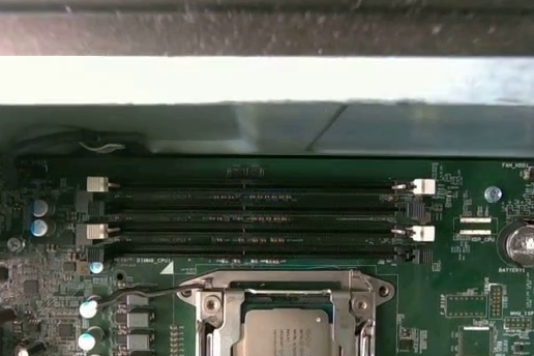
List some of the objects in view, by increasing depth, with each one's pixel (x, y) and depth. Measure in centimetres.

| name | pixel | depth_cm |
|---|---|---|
| cylindrical capacitor | [40, 227] | 18.7 |
| cylindrical capacitor | [39, 208] | 18.7 |
| cylindrical capacitor | [92, 336] | 18.7 |
| cylindrical capacitor | [88, 309] | 18.7 |
| black RAM slot | [135, 220] | 19.1 |
| black RAM slot | [191, 238] | 19.3 |
| black RAM slot | [206, 199] | 19.3 |
| silver screw | [493, 194] | 19.5 |

